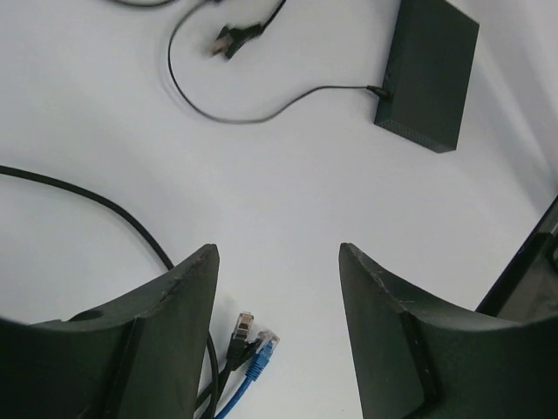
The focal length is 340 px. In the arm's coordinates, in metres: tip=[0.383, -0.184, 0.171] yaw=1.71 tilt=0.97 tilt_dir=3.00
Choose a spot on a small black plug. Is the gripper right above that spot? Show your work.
Small black plug: pixel (231, 38)
Where the gripper would land: (212, 239)
Offset right in the image ≈ 0.015 m
Offset up in the image ≈ 0.180 m
Image right, in the arm's axes = (cos(yaw), sin(yaw)) = (cos(1.71), sin(1.71)) = (-0.139, 0.990)
Image up, in the arm's axes = (-sin(yaw), cos(yaw)) = (-0.990, -0.139)
Move = offset right · image right + offset up · image up = 0.015 · (-0.139, 0.990) + 0.180 · (-0.990, -0.139) = (-0.180, -0.010) m
Goal = tip + move = (0.383, -0.184) + (-0.180, -0.010) = (0.203, -0.194) m
Distance to move = √((-0.180)² + (-0.010)²) = 0.180 m
Lined up (within 0.02 m)? 0.180 ≥ 0.02, so no
